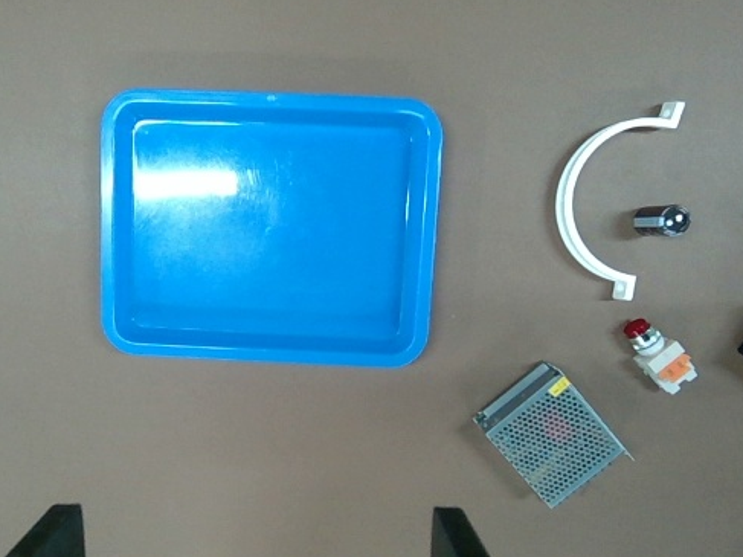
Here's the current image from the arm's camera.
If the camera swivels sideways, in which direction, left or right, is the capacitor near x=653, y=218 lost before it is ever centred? left
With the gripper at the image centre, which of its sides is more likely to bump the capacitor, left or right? right
